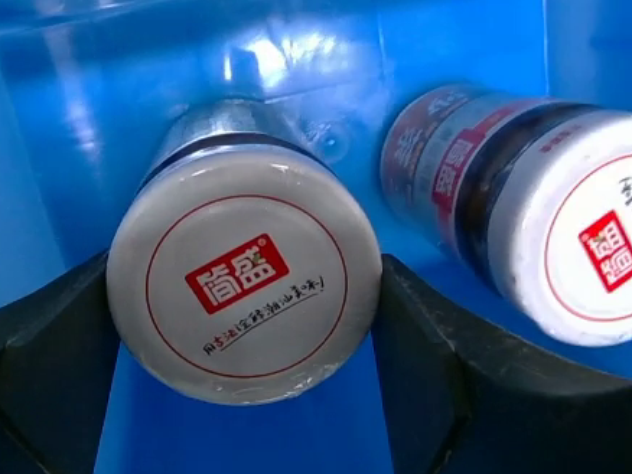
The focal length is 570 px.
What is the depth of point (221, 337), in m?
0.127
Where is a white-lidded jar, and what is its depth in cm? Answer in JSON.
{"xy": [585, 209], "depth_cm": 13.4}
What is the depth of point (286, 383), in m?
0.132
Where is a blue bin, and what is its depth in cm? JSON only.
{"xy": [10, 55], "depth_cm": 19.1}
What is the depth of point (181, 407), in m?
0.224
